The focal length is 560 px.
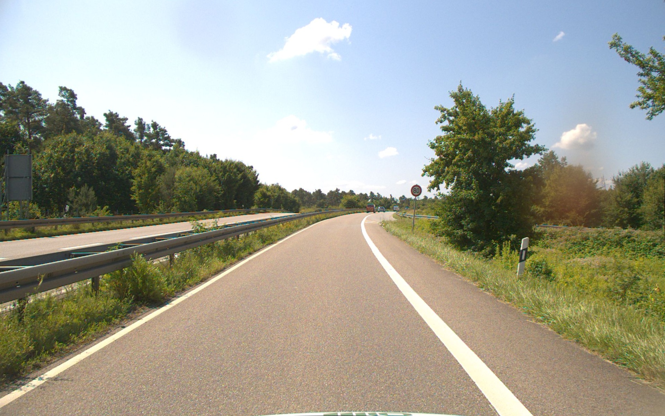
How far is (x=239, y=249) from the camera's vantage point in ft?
55.3

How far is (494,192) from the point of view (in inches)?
822

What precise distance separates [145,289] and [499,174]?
15.4 metres

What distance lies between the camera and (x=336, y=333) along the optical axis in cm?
675

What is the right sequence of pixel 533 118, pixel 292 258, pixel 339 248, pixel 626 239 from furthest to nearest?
1. pixel 626 239
2. pixel 533 118
3. pixel 339 248
4. pixel 292 258

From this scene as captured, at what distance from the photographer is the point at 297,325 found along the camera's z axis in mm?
7118

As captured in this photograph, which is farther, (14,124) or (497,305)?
(14,124)

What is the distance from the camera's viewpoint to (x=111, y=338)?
6291mm

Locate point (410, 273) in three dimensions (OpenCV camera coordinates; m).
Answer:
(1.68, 1.52, 12.99)

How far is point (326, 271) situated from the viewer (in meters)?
13.0

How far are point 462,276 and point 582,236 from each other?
25.3 meters

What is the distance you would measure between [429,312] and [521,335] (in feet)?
5.61

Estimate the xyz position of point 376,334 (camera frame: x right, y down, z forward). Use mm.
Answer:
(468, 1484, 6740)

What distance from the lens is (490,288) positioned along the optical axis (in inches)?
414

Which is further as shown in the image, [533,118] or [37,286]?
[533,118]

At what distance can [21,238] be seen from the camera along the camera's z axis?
73.6ft

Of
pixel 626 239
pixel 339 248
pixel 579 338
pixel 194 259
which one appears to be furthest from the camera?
pixel 626 239

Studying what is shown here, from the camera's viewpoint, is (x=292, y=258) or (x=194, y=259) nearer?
(x=194, y=259)

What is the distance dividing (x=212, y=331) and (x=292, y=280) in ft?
15.9

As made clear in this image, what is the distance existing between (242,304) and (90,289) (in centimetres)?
241

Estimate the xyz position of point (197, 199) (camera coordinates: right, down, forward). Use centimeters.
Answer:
(-1719, -56, 6867)

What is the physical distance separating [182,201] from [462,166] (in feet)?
156

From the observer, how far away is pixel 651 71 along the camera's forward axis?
25.1 ft
